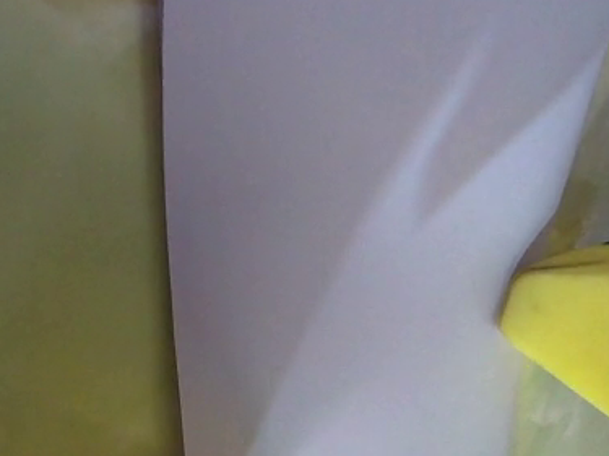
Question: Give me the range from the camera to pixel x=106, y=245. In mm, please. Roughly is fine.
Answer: The camera is 71 millimeters from pixel x=106, y=245.

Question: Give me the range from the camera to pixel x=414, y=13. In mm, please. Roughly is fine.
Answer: The camera is 98 millimeters from pixel x=414, y=13.

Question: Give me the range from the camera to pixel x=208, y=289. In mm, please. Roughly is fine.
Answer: The camera is 83 millimeters from pixel x=208, y=289.

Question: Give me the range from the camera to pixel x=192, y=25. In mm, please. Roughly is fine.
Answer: The camera is 72 millimeters from pixel x=192, y=25.

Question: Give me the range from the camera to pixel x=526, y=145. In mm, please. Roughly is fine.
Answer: The camera is 132 millimeters from pixel x=526, y=145.

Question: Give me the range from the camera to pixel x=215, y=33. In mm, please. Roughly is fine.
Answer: The camera is 74 millimeters from pixel x=215, y=33.

